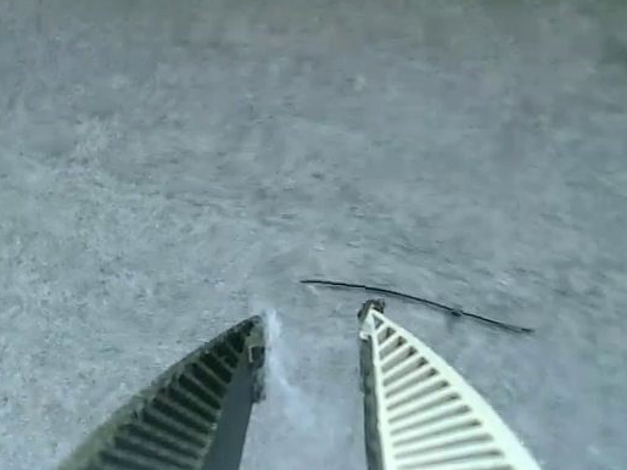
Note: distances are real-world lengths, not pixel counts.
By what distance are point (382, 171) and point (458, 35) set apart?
74 millimetres

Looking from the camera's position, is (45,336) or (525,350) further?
(45,336)

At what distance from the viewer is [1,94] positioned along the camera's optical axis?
1.083ft

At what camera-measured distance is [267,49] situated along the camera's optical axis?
29.4cm

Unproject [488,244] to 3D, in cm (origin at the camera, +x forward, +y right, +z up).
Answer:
(25.6, 8.0, -0.4)

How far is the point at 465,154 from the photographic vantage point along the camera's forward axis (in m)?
0.26

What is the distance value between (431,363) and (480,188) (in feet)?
0.56

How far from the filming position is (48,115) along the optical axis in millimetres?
320

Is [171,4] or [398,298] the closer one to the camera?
[398,298]

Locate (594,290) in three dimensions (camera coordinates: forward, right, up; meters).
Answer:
(0.243, 0.121, -0.024)

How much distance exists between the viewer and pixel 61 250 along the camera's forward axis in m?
0.31

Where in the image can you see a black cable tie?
(455, 311)

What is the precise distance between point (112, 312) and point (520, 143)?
224 mm

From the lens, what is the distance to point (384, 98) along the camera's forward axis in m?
0.28

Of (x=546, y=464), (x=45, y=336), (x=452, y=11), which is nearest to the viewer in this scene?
(x=546, y=464)

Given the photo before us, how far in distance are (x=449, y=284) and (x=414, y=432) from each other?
173 millimetres

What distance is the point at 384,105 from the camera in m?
0.28

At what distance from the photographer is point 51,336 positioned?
30.1 cm
